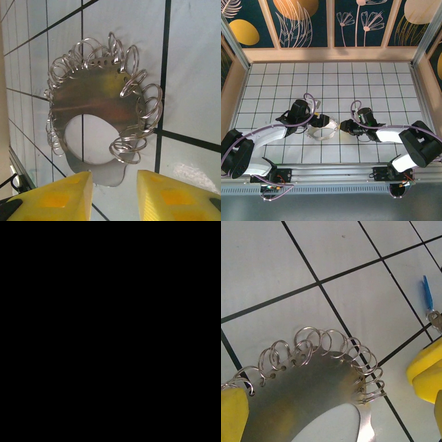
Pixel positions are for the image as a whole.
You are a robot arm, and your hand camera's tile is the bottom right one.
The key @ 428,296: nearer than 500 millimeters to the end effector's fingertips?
Yes
